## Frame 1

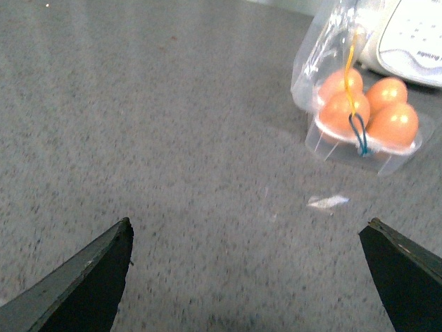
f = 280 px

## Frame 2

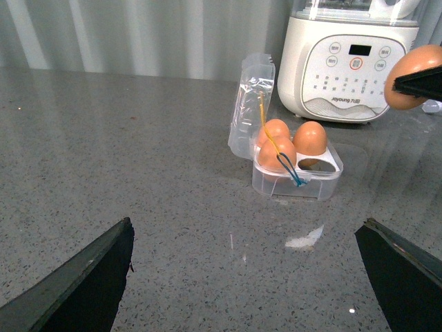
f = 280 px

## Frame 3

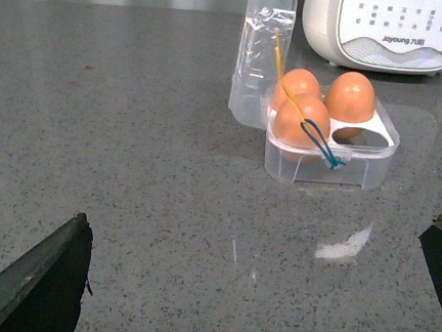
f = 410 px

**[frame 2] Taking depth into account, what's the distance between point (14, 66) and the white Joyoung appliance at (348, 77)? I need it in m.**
roughly 0.854 meters

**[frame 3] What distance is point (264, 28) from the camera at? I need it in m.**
roughly 0.250 meters

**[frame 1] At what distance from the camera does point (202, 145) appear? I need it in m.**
roughly 0.262 meters

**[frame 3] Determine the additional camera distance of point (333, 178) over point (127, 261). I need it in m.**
roughly 0.063 meters

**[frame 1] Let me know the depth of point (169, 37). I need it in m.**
roughly 0.429 meters

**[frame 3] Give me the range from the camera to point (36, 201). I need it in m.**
roughly 0.283 meters

